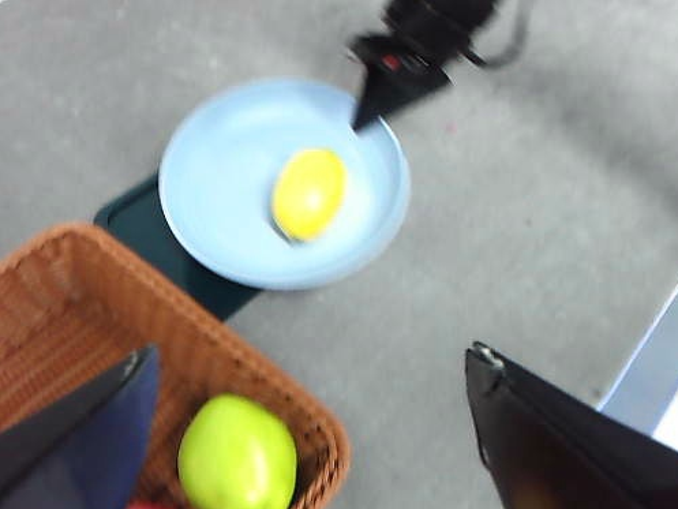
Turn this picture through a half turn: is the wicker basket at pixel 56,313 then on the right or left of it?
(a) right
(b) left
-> a
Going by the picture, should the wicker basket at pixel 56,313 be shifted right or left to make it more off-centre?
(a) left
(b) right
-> a
